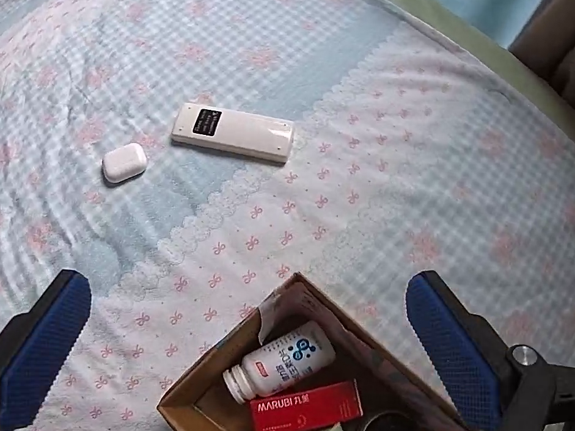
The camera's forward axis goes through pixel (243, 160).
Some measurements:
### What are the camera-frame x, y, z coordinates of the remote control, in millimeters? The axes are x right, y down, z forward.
[-47, -54, 482]

